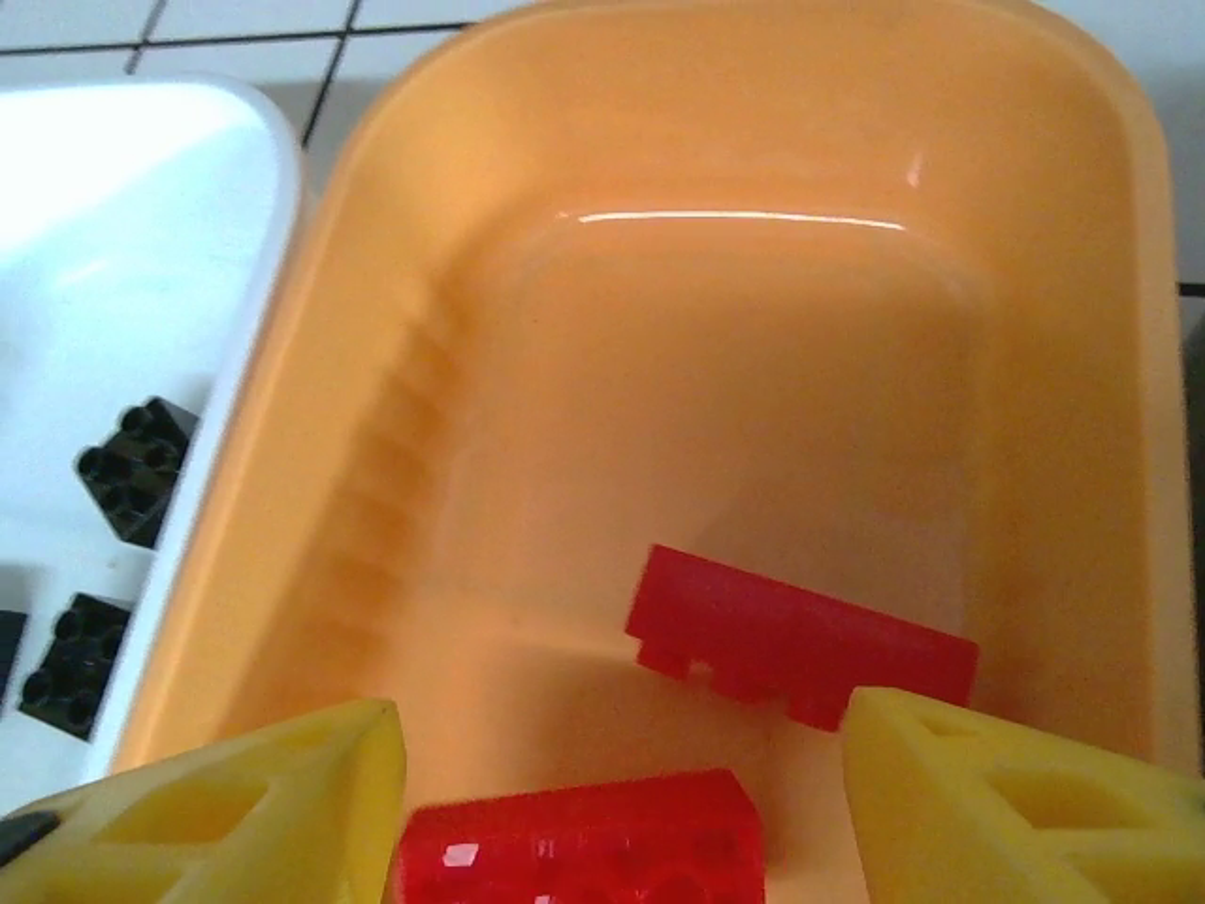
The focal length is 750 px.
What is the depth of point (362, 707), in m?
0.085
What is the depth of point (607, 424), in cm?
19.9
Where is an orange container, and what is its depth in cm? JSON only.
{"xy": [784, 290], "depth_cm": 20.0}
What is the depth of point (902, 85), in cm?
16.1
